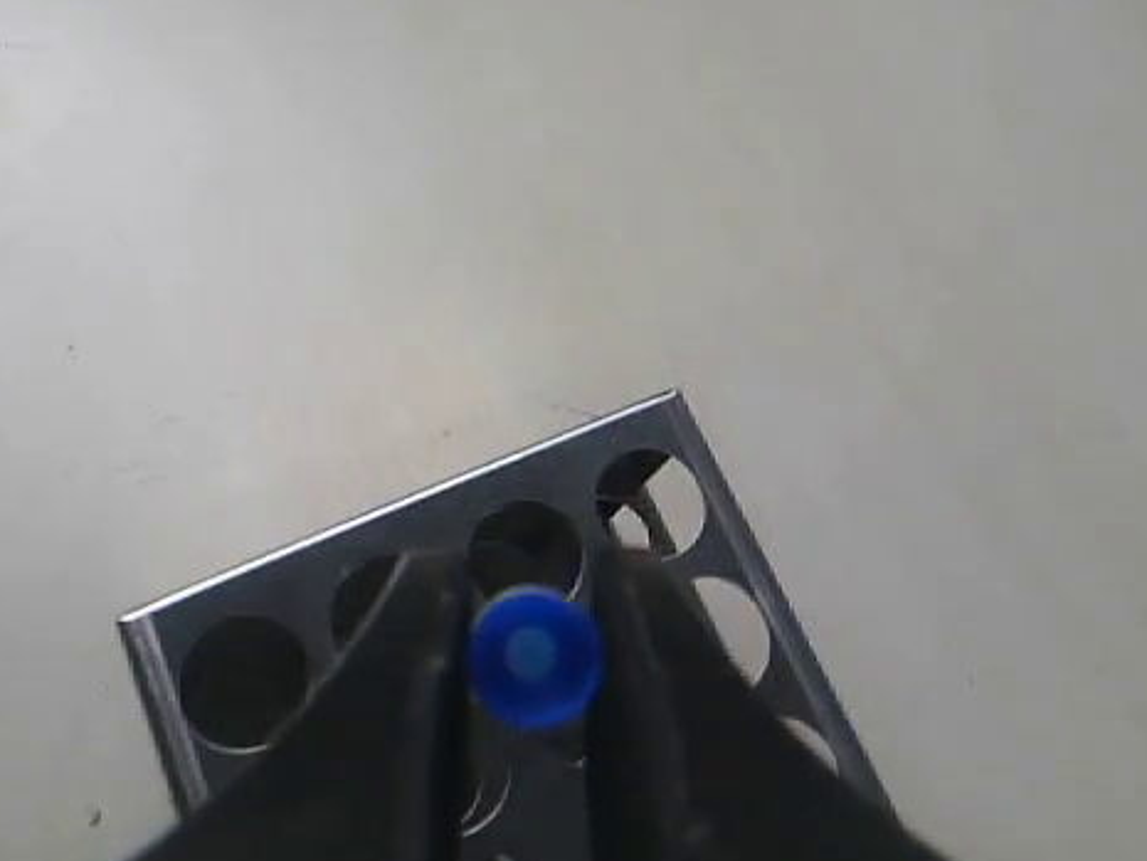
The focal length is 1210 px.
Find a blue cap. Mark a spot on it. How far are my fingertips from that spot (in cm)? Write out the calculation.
Where the fingertips would meet: pixel (533, 637), depth ≈ 12.0 cm
Blue cap: pixel (534, 655), depth ≈ 11.2 cm
Forward = object depth − fingertip depth = 11.2 − 12.0 = -0.8 cm
Right of the fingertips ≈ 0.0 cm
Down from the fingertips ≈ 0.0 cm
Distance = √(forward² + right² + down²) = √((-0.8)² + 0.0² + 0.0²) = 0.8 cm
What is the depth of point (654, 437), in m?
0.234
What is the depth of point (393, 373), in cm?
32.5
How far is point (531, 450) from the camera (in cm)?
22.9
